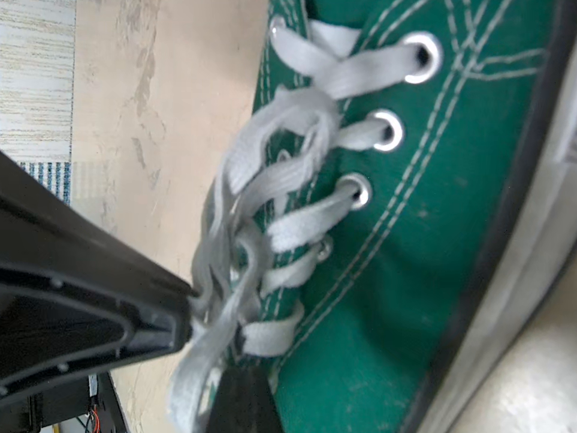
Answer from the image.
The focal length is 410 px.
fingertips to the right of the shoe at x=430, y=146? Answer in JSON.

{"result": false}

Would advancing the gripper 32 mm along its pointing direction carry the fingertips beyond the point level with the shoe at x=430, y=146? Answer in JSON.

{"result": true}

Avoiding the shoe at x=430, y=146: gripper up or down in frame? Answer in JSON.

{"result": "down"}

